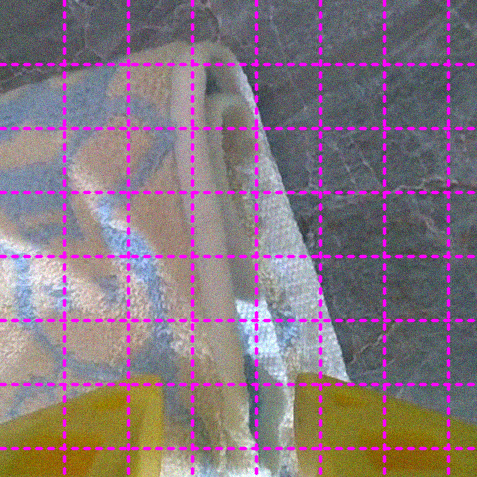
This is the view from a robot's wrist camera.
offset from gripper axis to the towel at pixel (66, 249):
left: 3.4 centimetres / up: 1.7 centimetres
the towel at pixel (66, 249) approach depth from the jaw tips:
2.5 centimetres
